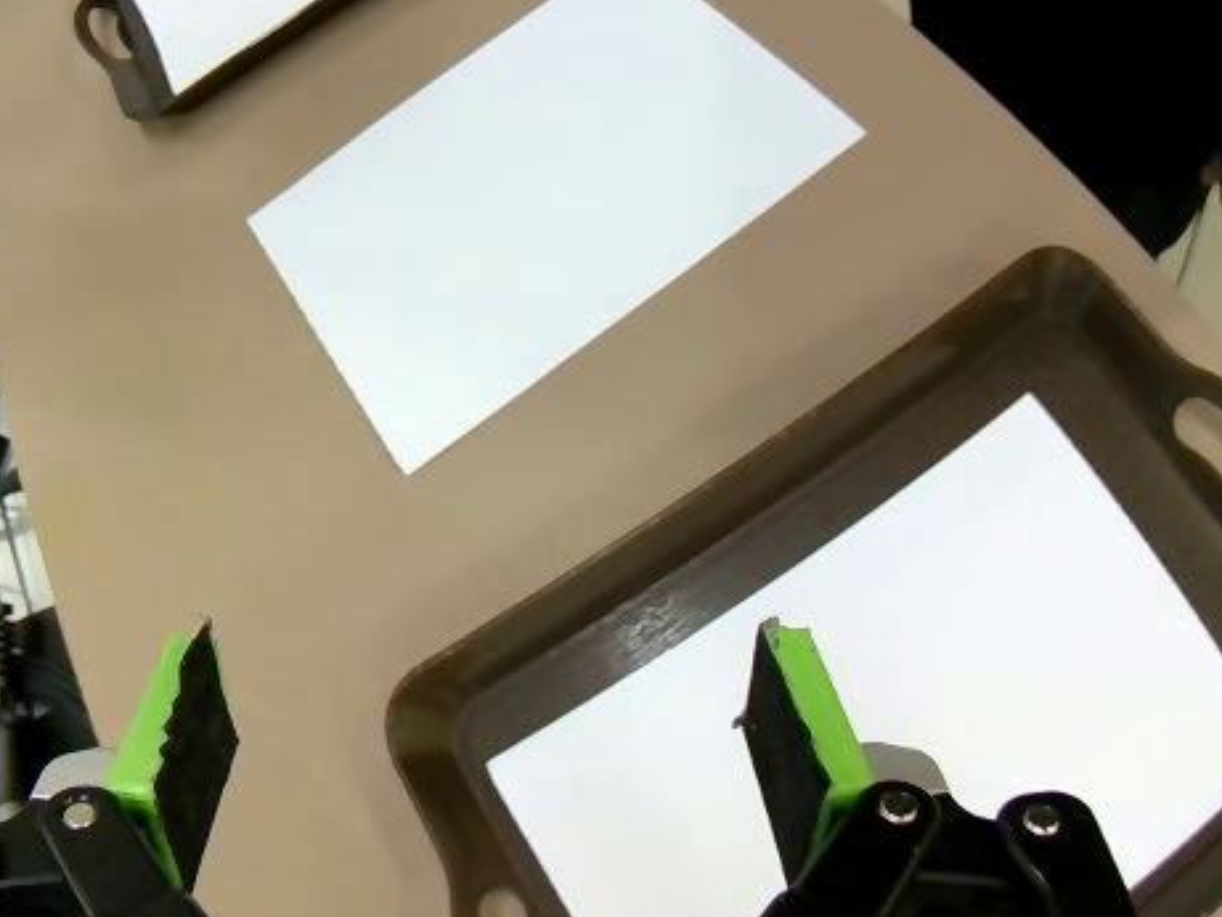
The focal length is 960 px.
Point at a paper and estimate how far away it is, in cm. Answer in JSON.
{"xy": [621, 133], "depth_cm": 52.0}
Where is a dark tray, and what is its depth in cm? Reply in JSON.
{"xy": [1051, 332], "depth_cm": 39.6}
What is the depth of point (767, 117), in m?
0.496
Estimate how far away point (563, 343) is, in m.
0.480
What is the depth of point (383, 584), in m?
0.458
